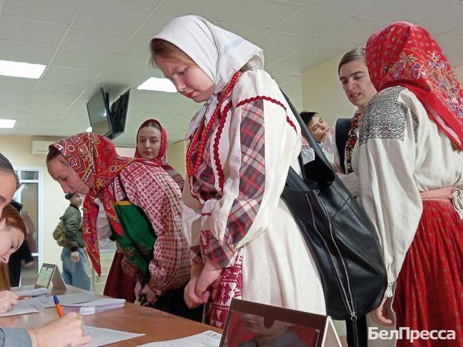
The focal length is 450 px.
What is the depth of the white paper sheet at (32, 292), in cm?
197.9
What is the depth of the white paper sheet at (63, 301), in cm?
162.3
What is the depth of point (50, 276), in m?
2.17
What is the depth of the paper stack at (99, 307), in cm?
138.7
